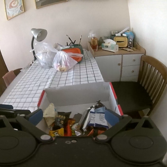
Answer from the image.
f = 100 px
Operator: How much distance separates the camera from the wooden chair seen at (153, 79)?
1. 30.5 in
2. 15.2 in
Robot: 1
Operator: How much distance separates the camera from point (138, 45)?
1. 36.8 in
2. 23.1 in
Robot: 1
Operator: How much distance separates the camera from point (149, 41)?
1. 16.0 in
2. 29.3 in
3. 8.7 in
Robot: 2
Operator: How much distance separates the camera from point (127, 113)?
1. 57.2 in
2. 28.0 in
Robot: 2
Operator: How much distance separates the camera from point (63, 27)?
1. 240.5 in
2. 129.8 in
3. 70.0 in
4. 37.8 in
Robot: 4
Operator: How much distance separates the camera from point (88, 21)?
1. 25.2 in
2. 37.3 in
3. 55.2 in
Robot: 2
